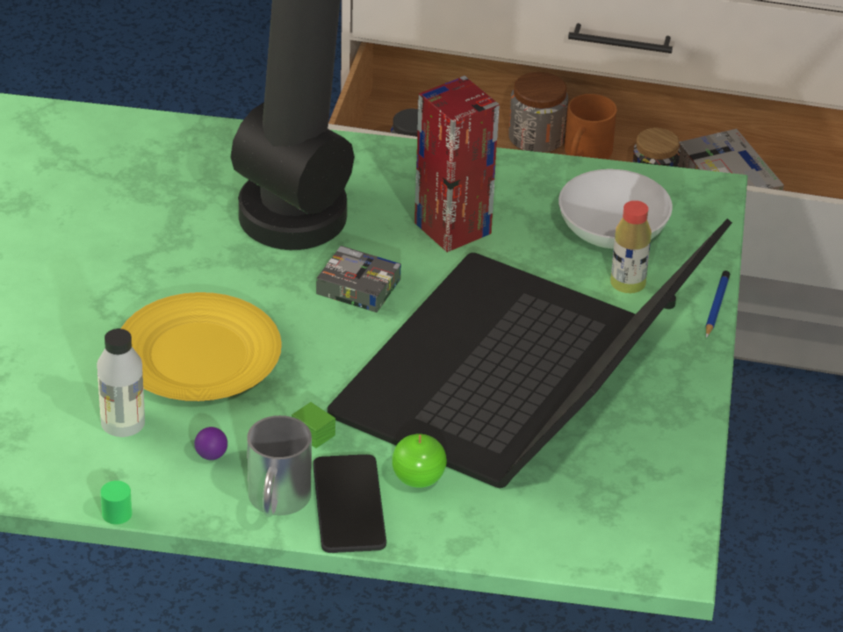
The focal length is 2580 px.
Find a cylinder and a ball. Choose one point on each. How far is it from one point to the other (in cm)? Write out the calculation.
Cylinder: pixel (116, 502), depth ≈ 279.5 cm
Ball: pixel (211, 443), depth ≈ 287.4 cm
Difference in the image plane ≈ 11.3 cm
Depth difference = 287.4 - 279.5 = 7.9 cm
Distance = √(difference in the image plane² + depth difference²) = √(11.3² + 7.9²) = 13.8 cm
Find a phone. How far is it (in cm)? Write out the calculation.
Location: (349, 503)
Edge pixels: (317, 506), (380, 500)
Apparent size = √((380 - 317)² + (506 - 500)²) = 63 px
Physical size ≈ 7.1 cm
Depth = focal length × physical size / apparent size = 2580 × 7.1 / 63 = 290.8 cm
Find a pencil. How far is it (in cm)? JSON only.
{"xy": [717, 302], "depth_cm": 312.2}
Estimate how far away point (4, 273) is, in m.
3.139
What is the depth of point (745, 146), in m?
3.881
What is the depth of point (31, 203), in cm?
324.7
